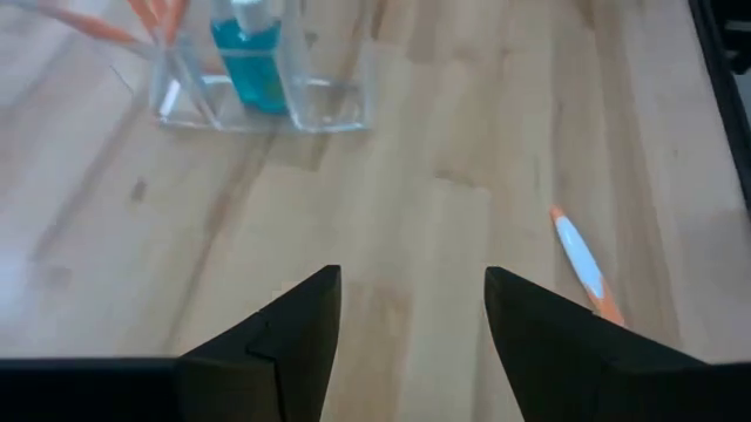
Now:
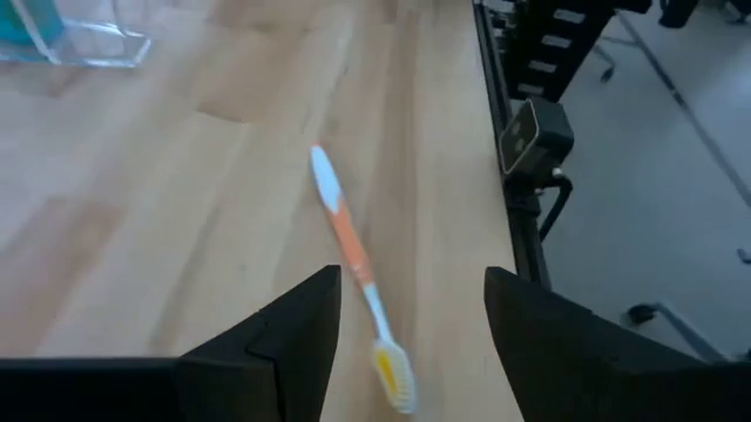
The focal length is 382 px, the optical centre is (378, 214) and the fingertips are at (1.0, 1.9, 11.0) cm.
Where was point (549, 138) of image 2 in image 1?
out of view
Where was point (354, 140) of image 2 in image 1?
[588, 198]
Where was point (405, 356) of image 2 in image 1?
out of view
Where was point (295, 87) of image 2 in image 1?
[514, 135]
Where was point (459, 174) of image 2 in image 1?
[707, 237]
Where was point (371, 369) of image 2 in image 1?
out of view
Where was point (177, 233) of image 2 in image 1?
[461, 318]
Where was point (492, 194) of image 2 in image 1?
[748, 264]
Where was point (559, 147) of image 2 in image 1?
out of view
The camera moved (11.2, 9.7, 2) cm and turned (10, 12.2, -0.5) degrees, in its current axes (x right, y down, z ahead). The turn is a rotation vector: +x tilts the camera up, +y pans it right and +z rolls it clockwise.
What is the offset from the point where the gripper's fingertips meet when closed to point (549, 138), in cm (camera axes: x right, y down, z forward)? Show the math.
Same point in image 1: out of view, so can't triangulate
Estimated depth ≈ 24.2 cm
Right of the camera = (x - centre x) · depth / focal length = (549 - 378) · 24.2 / 382 = 10.8 cm
Down from the camera = (y - centre y) · depth / focal length = (138 - 214) · 24.2 / 382 = -4.8 cm
From the fingertips = (right, down, depth) - fingertips = (10.8, -4.8, 24.2) - (1.0, 1.9, 11.0) = (9.8, -6.7, 13.2) cm
Between the fingers? no
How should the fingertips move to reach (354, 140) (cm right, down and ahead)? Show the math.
Same point in image 1: (588, 198)
Lens distortion: small
With the camera's turn undone = (588, 198) rotated by (-10, -12.2, 0.5) degrees = (493, 265)
Parallax in x = 493 - 354 = 139 px
Pixels from centre = 493 - 378 = 115 px
Depth = (focal length · move right - pixels from centre · move ahead) / parallax = (382 · 11.2 - 115 · 2) / 139 = (4278.4 - 230) / 139 = 4048.4 / 139 = 29.1 cm
Right of the camera = (x - centre x) · depth / focal length = (354 - 378) · 29.1 / 382 = -1.8 cm
Down from the camera = (y - centre y) · depth / focal length = (140 - 214) · 29.1 / 382 = -5.6 cm
From the fingertips = (right, down, depth) - fingertips = (-1.8, -5.6, 29.1) - (1.0, 1.9, 11.0) = (-2.8, -7.5, 18.1) cm
Between the fingers? no
